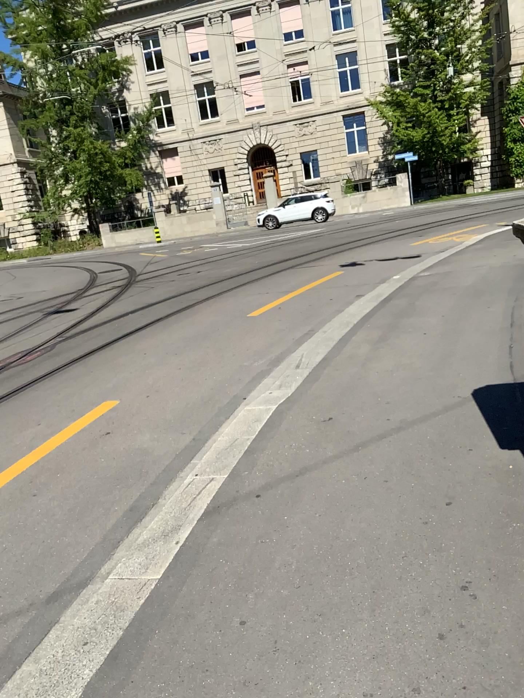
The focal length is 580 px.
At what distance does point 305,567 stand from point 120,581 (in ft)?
2.50

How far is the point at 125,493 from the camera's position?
10.1 ft

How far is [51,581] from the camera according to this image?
2.55 metres

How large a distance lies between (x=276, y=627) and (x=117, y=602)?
0.66 meters

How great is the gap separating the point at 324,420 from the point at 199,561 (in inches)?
55.1

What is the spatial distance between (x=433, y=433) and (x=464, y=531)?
0.93 metres

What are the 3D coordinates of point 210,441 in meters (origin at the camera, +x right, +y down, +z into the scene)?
(-0.31, 0.56, 3.44)

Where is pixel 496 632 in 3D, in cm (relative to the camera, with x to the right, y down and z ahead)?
(70, 85, 173)

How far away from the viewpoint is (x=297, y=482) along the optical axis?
2.83 meters

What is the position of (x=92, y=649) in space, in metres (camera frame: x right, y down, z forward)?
(-0.58, 1.03, 1.98)

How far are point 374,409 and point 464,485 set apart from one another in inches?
43.7

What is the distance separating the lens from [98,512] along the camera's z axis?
2.99m

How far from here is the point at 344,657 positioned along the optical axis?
1.75 m

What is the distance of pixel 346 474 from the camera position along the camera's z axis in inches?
111

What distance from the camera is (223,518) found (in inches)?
104

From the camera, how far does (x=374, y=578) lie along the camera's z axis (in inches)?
81.3

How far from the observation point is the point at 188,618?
203cm
